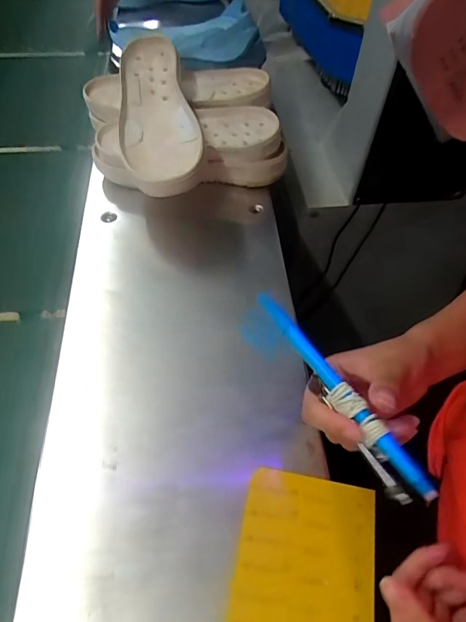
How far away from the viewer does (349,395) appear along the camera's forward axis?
263mm

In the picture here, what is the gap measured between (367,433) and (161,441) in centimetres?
18.0

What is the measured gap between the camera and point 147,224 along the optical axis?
556 millimetres

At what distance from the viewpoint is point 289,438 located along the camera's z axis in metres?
0.358

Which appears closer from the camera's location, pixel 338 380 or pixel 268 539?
pixel 338 380

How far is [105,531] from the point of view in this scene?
0.314m

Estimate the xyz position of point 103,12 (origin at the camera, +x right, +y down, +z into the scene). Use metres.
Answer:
(-0.223, -0.514, 0.726)

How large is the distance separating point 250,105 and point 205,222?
15.5 centimetres

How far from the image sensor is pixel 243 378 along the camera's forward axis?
38.8cm

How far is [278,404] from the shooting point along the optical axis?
0.372 metres

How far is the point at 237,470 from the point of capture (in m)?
0.345

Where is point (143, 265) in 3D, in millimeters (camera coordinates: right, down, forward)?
(-102, -51, 478)

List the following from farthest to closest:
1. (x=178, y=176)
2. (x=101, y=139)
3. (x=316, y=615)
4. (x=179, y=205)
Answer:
(x=179, y=205) → (x=101, y=139) → (x=178, y=176) → (x=316, y=615)

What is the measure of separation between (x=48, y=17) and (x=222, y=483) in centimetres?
104.1

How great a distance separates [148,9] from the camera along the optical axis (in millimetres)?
811

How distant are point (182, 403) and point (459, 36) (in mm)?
435

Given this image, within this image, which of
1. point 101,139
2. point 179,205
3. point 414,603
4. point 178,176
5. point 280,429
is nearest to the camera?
point 414,603

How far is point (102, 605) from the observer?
0.952 ft

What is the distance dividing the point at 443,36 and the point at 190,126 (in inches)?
10.53

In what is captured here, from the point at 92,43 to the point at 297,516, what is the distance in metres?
1.137

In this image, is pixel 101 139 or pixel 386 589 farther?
pixel 101 139

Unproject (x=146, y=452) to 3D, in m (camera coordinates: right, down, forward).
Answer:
(-0.072, 0.118, 0.351)
